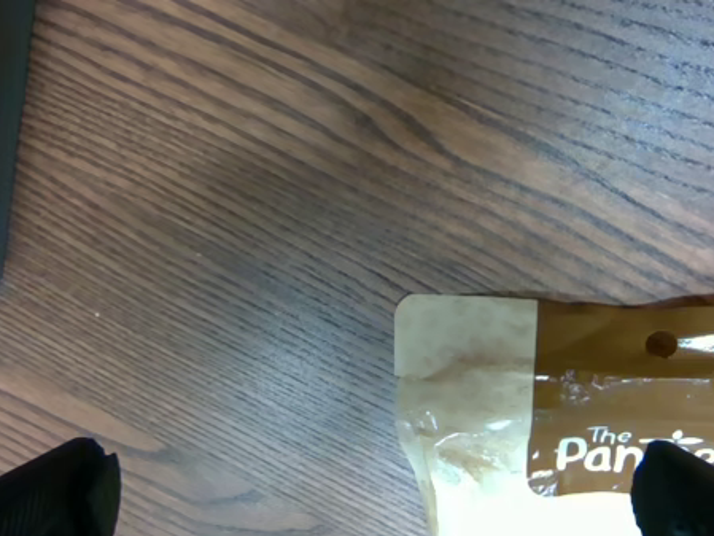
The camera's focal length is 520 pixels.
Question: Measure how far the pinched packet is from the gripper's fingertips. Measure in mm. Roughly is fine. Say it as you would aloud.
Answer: eighty millimetres

